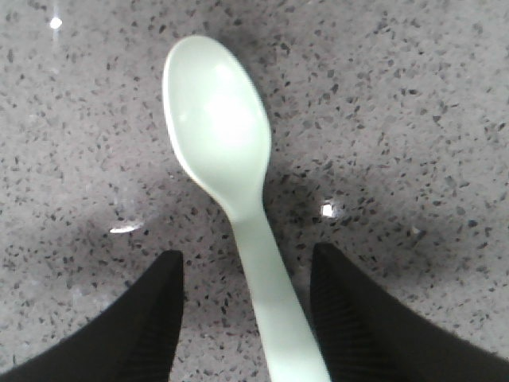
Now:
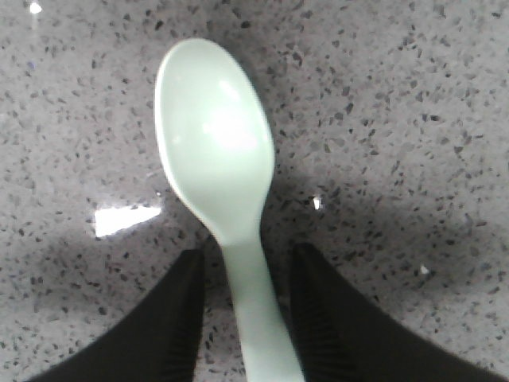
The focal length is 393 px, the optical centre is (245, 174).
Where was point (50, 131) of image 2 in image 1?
[74, 127]
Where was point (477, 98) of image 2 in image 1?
[449, 71]
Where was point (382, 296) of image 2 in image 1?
[379, 257]
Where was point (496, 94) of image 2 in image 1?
[466, 66]
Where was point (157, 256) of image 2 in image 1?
[174, 232]
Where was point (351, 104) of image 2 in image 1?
[336, 85]
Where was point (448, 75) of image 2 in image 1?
[421, 52]
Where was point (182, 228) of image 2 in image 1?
[194, 205]
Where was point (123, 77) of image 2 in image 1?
[134, 76]
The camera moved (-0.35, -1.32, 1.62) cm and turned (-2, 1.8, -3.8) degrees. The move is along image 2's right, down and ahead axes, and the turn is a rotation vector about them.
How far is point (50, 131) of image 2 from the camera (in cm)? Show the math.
Same point in image 1: (74, 127)
Lens distortion: small
Corrected for the turn = (74, 127) rotated by (2, -1.8, 3.8) degrees = (62, 100)
Parallax in y = 100 - 131 = -31 px
Pixels from centre = 100 - 174 = -74 px
Depth = (focal length × move down - pixels from centre × move ahead) / parallax = (393 × (-1.32) - (-74) × 1.62) / (-31) = (-518.76 - (-119.88)) / (-31) = -398.88 / (-31) = 12.9 cm
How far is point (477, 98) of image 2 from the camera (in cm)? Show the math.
Same point in image 1: (449, 71)
Lens distortion: small
Corrected for the turn = (449, 71) rotated by (2, -1.8, 3.8) degrees = (442, 71)
Parallax in x = 442 - 477 = -35 px
Pixels from centre = 442 - 245 = 197 px
Depth = (focal length × move right - pixels from centre × move ahead) / parallax = (393 × (-0.35) - 197 × 1.62) / (-35) = (-137.55 - 319.14) / (-35) = -456.69 / (-35) = 13.0 cm
